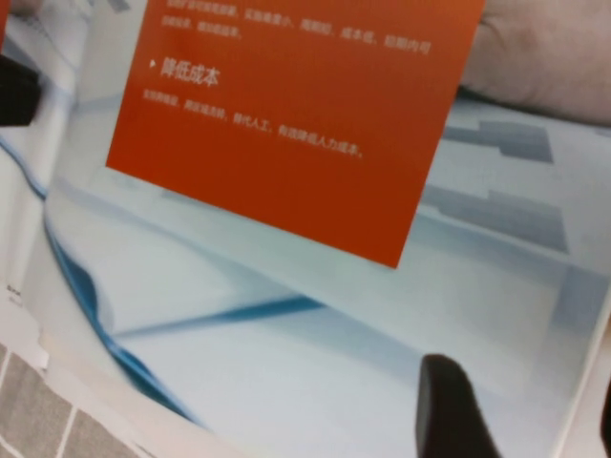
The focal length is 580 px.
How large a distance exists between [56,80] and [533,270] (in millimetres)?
202

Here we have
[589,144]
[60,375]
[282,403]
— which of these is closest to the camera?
[589,144]

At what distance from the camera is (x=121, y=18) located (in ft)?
0.730

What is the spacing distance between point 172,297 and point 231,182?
0.172ft

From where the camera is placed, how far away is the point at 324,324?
0.176 meters

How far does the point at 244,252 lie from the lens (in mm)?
189

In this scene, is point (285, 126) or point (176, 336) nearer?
point (285, 126)

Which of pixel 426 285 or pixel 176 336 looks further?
pixel 176 336

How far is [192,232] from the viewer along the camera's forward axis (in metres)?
0.200

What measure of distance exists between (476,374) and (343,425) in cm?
4.3

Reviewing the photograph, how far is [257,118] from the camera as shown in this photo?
171 millimetres

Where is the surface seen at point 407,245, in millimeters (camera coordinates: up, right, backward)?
(-1, 30, -166)

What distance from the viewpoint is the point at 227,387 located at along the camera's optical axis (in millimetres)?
191

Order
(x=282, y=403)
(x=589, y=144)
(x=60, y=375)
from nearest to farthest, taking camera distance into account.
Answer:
(x=589, y=144)
(x=282, y=403)
(x=60, y=375)

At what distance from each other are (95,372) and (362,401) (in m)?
0.110

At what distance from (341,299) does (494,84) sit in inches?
2.92

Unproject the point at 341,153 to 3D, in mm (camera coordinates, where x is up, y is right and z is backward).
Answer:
(24, 10, -157)

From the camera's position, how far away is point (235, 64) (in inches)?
6.97

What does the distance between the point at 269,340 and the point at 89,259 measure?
0.085 metres

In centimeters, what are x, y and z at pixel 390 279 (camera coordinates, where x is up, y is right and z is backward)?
(-1.1, 2.5, -16.8)

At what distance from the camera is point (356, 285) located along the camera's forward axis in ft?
0.564

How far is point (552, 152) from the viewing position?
0.151 metres

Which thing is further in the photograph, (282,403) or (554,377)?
(282,403)
